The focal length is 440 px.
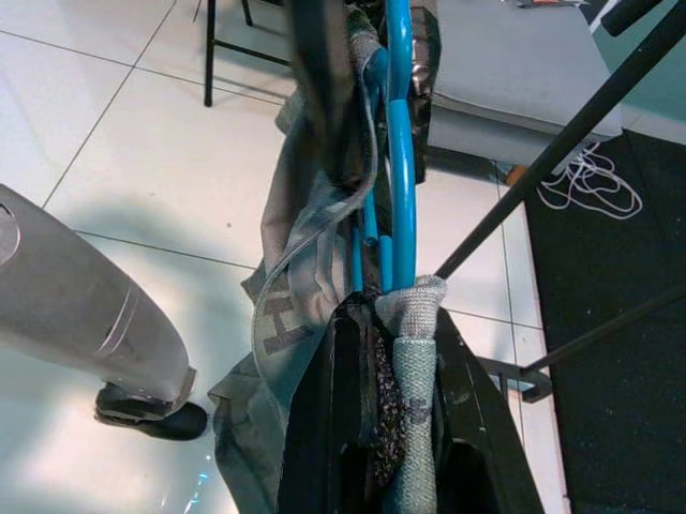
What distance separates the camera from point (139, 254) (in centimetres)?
90.4

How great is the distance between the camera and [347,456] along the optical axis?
6.2 cm

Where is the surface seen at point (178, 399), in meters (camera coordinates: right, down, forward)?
(-0.205, 0.182, 0.533)

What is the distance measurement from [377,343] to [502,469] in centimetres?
2.8

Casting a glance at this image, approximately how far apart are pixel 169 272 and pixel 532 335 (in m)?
0.831

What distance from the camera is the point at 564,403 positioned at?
942 millimetres

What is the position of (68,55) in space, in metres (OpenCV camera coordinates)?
(-0.717, -0.517, 1.113)

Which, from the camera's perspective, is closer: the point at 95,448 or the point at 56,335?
the point at 56,335

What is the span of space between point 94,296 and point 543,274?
1043 millimetres

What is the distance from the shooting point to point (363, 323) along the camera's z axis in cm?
8.5

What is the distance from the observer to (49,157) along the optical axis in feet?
3.161

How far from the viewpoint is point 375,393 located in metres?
0.072

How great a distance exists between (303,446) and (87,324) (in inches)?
12.14

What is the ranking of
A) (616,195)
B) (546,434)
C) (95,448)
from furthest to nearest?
(616,195) > (546,434) > (95,448)

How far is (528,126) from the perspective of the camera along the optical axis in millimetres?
962

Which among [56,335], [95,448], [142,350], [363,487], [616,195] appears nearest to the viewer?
[363,487]

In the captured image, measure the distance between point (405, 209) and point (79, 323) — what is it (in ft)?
1.013

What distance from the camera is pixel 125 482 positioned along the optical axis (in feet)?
2.361

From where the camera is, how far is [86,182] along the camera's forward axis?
95.3 cm

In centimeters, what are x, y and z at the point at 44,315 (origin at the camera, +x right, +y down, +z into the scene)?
(-19.4, 4.0, 27.8)

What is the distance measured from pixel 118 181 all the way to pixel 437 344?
41.40 inches

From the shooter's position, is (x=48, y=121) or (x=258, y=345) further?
(x=48, y=121)

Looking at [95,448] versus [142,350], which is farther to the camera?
[95,448]
